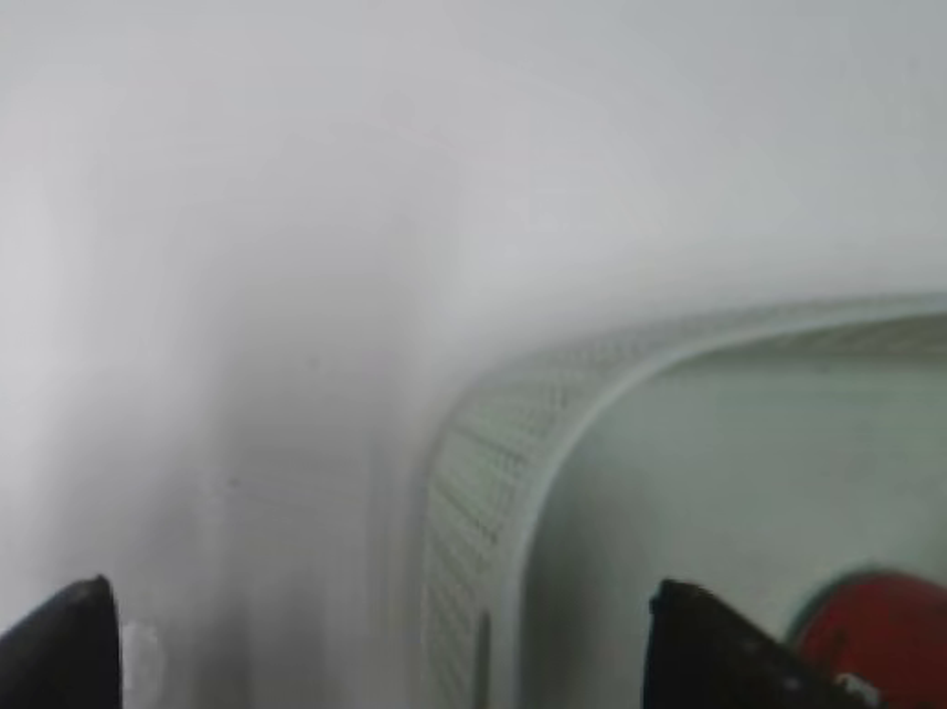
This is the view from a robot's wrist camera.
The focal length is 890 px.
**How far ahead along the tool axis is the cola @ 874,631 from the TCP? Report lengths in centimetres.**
7.8 centimetres from the fingertips.

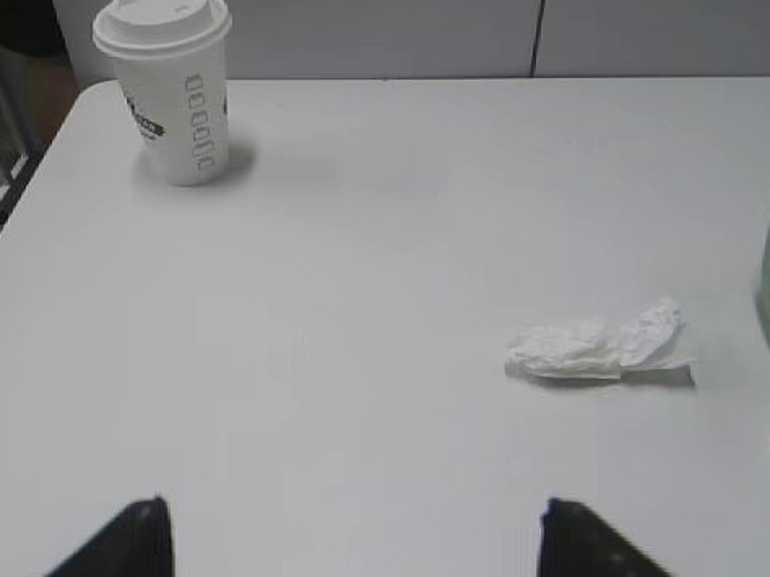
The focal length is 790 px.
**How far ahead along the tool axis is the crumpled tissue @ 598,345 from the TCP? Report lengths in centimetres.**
33.4 centimetres from the fingertips.

